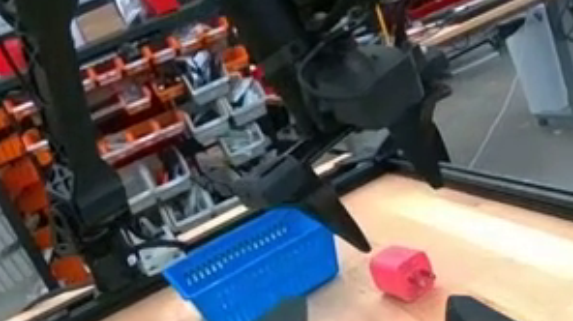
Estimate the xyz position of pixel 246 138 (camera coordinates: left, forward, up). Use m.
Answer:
(0.148, 2.388, 0.079)

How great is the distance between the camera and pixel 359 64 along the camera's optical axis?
407mm

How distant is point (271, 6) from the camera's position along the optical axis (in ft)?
1.38

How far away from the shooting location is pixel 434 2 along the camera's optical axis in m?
2.87

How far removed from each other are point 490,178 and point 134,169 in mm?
1888

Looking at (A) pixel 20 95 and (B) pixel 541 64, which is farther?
(B) pixel 541 64

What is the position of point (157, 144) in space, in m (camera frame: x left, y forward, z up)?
(0.474, 2.346, 0.056)

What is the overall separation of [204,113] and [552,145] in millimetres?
1799

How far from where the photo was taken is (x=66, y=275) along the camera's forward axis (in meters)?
2.67

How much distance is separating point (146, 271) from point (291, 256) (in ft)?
0.85

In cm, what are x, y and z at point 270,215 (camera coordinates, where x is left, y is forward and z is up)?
(1.6, 63.6, -5.7)

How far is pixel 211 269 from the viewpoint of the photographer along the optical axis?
0.61 meters

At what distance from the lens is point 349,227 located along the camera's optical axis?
451 mm

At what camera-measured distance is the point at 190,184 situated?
7.722 ft

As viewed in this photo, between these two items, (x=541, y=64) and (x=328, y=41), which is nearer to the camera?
(x=328, y=41)

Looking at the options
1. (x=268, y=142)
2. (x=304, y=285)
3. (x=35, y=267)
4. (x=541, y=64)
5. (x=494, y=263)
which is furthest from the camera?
(x=541, y=64)

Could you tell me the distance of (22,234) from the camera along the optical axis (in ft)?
8.50

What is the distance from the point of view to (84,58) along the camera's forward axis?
2261mm

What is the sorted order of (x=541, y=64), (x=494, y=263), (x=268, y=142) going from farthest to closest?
(x=541, y=64), (x=268, y=142), (x=494, y=263)

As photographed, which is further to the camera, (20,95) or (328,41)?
(20,95)

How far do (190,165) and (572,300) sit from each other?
2.08 metres

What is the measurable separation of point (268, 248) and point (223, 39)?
1857 mm

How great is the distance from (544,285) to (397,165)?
37.0 cm
